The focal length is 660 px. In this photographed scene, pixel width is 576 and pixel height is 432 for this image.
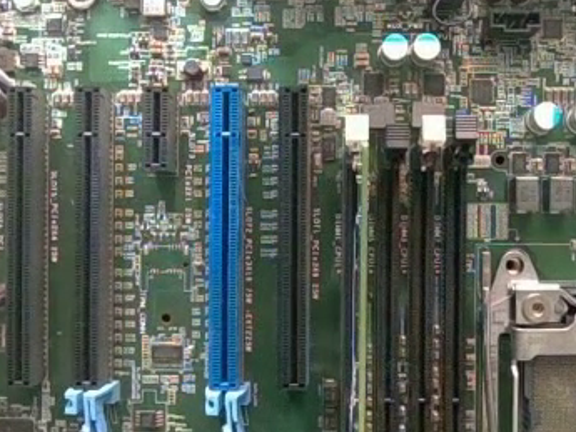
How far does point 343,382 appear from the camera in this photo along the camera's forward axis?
0.666ft

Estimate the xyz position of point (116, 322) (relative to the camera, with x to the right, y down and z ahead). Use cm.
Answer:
(-5.4, 3.4, 20.9)

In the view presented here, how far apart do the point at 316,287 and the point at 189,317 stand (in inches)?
1.61

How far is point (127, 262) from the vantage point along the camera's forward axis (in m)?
0.209

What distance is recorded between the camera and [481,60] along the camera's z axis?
0.669ft

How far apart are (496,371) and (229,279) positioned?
8.7 centimetres

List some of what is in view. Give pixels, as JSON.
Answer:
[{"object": "ram", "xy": [366, 309]}]

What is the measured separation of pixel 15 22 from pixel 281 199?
102 mm

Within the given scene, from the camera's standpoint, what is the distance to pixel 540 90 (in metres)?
0.202

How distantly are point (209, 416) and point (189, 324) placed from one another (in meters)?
0.029

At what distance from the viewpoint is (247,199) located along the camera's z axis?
20.7cm

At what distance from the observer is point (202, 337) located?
20.7 cm

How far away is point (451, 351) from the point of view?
0.655ft

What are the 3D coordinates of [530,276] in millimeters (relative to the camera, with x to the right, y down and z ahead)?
(75, 19, 200)

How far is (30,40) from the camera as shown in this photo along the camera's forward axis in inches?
8.40
